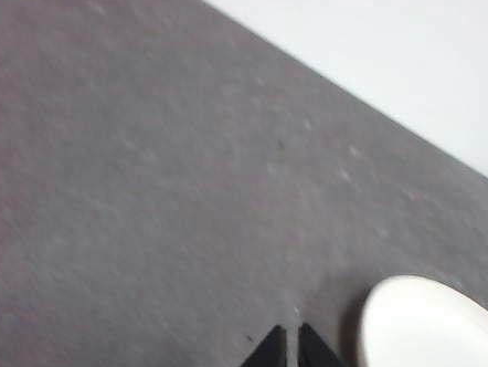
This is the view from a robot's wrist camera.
[request] For alignment with the white plate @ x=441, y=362, is a rightward move of the end effector required?
[reply] Yes
[request] Question for the scene: gripper goes 39 cm ahead in its facing direction — is the white plate still beyond it?
[reply] No
[request] camera image wise should i go up or down to be aiming at the white plate
[reply] Down
